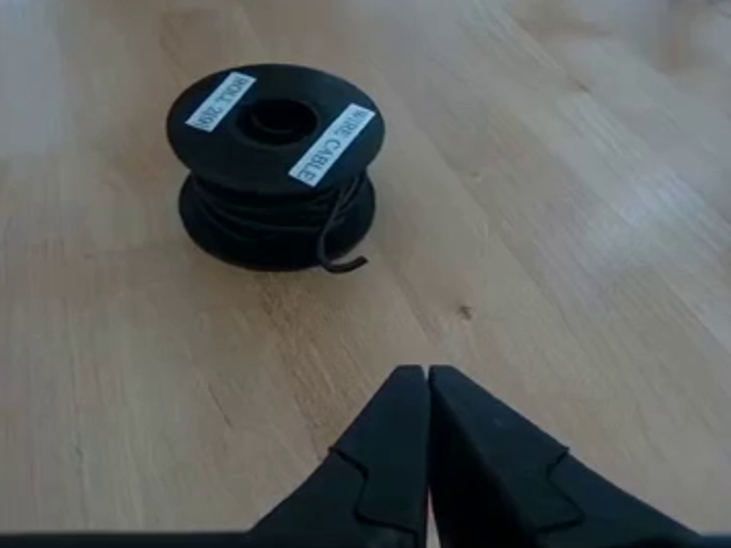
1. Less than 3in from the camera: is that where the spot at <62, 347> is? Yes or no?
no
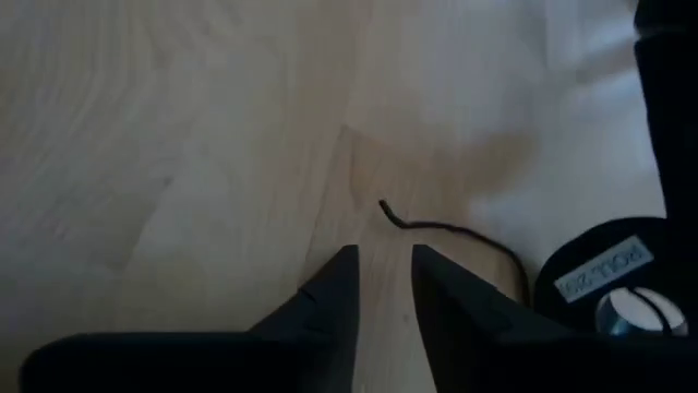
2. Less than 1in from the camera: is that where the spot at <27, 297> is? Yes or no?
no
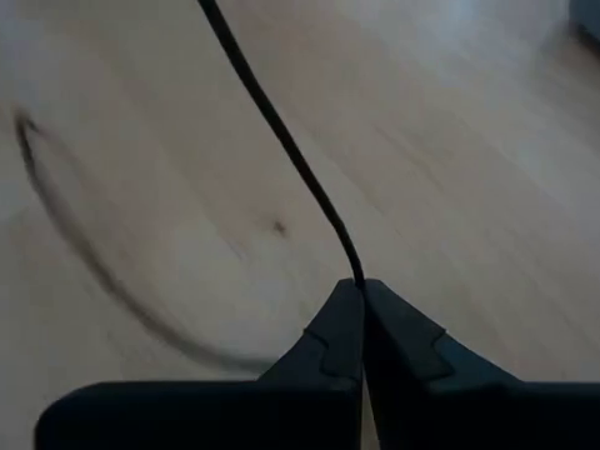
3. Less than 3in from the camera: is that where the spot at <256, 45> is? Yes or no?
no
